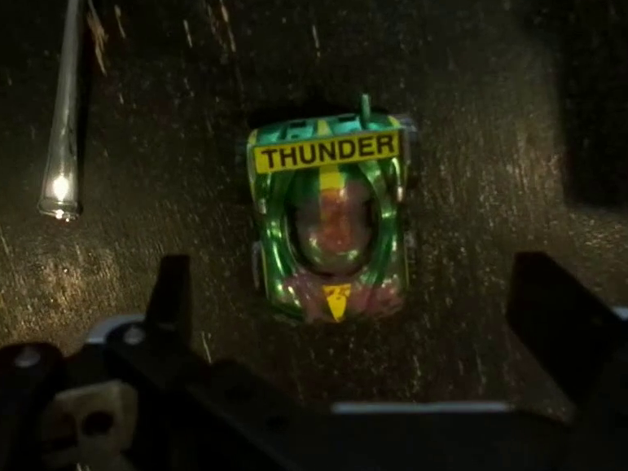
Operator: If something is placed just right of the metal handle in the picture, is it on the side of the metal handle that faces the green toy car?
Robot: yes
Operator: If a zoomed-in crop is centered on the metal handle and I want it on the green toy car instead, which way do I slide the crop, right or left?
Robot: right
